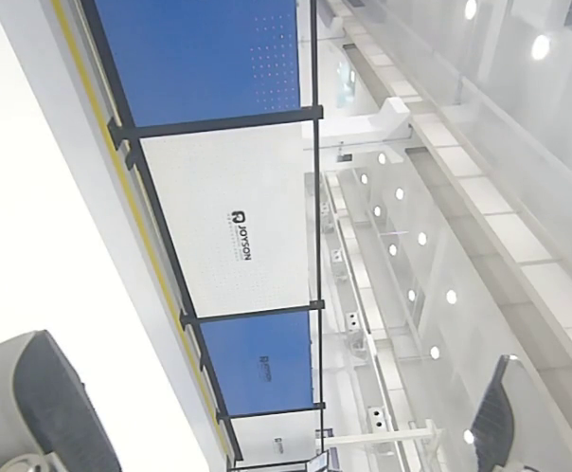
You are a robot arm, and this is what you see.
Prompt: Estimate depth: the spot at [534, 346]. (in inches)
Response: Close to 187.1 in.

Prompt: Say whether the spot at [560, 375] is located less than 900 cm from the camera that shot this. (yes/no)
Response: Yes.

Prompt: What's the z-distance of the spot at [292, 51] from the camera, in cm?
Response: Estimated at 222.6 cm.

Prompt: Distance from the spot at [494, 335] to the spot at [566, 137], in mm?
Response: I get 2354 mm.

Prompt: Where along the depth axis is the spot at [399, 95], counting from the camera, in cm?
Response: Around 773.6 cm.

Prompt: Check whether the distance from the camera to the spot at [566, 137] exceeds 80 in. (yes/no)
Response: Yes.

